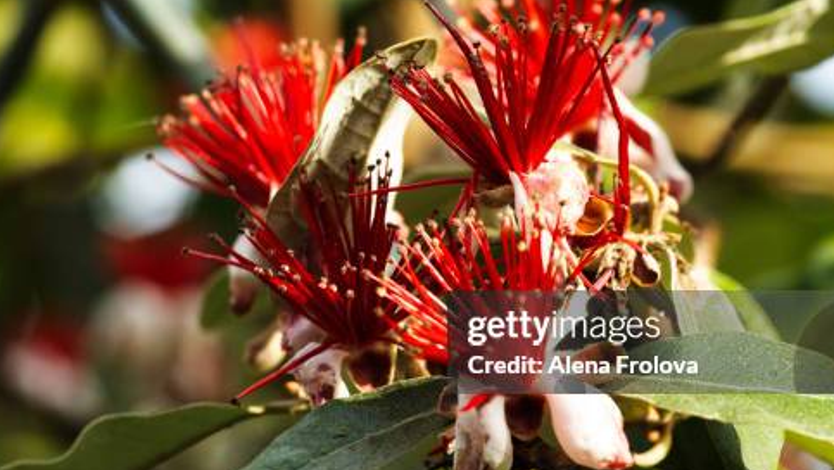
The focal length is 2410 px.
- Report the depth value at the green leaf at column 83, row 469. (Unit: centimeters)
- 34.5 cm
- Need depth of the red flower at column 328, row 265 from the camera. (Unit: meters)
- 0.333 m
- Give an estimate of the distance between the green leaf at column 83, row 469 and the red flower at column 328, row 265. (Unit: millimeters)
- 47 mm
